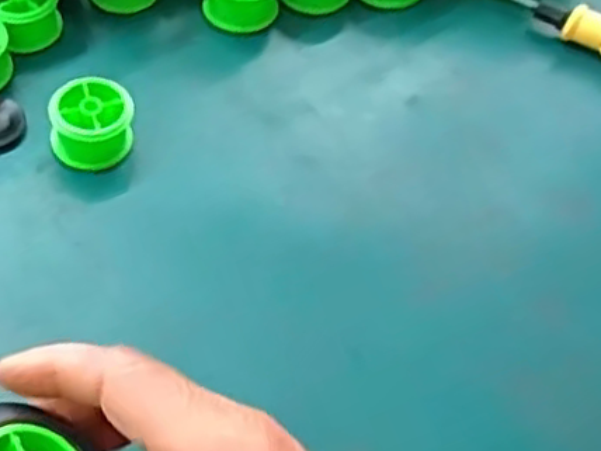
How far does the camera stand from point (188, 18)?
1.460 ft

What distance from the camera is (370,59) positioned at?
0.447 meters

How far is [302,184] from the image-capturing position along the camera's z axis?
395mm

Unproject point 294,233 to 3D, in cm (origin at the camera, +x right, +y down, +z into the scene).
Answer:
(-0.4, 0.4, 37.9)

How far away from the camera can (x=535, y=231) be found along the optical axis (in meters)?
0.398

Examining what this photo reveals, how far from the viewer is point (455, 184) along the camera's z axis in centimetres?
40.5

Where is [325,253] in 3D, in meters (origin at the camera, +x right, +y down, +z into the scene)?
(0.008, 0.011, 0.374)

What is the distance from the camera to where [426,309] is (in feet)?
1.197

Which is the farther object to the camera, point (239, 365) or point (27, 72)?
point (27, 72)

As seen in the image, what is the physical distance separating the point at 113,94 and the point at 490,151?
0.157 m

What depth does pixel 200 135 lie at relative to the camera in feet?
1.322

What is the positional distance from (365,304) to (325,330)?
0.065ft

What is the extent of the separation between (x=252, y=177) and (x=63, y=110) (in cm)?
8.1

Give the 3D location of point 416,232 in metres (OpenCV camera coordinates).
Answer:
(0.042, 0.003, 0.388)

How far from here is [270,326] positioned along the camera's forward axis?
0.352 m

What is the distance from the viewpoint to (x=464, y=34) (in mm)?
464

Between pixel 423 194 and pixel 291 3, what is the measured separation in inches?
4.64

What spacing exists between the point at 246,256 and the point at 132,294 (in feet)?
0.153

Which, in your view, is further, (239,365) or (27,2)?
(27,2)

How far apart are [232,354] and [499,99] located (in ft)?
0.574
